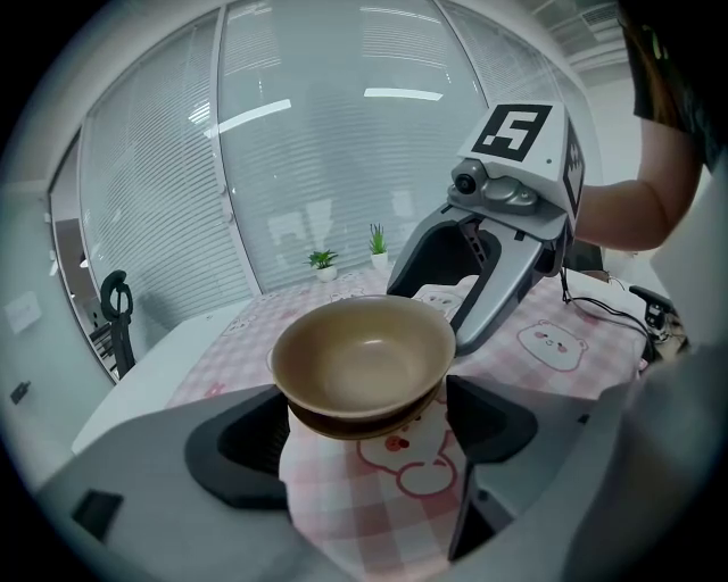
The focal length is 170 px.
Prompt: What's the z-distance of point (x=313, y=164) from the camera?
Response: roughly 458 mm

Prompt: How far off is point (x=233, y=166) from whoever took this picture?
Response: roughly 398 mm

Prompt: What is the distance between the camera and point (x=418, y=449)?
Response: roughly 96 mm

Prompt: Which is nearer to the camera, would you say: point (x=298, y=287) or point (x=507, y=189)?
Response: point (x=507, y=189)

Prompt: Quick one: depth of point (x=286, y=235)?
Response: roughly 523 mm

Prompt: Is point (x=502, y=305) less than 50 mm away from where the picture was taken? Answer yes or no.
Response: no

